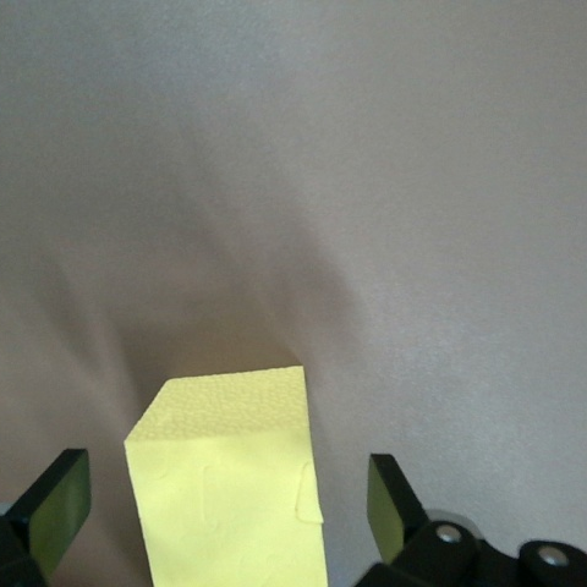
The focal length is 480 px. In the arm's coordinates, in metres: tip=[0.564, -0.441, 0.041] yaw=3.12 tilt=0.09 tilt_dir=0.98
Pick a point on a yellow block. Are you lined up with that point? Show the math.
Yellow block: at (229, 476)
Going straight down, the gripper lands at: (229, 477)
Error right in the image ≈ 0.001 m
Error up in the image ≈ 0.008 m
Image right, in the arm's axes = (cos(yaw), sin(yaw)) = (cos(3.12), sin(3.12)) = (-1.000, 0.022)
Image up, in the arm's axes = (-sin(yaw), cos(yaw)) = (-0.022, -1.000)
Move = error right * image right + error up * image up = 0.001 * (-1.000, 0.022) + 0.008 * (-0.022, -1.000) = (-0.001, -0.008) m
Goal = tip + move = (0.564, -0.441) + (-0.001, -0.008) = (0.563, -0.449) m
Distance to move = sqrt((-0.001)^2 + (-0.008)^2) = 0.008 m
Lined up (within 0.02 m)? 0.008 < 0.02, so yes
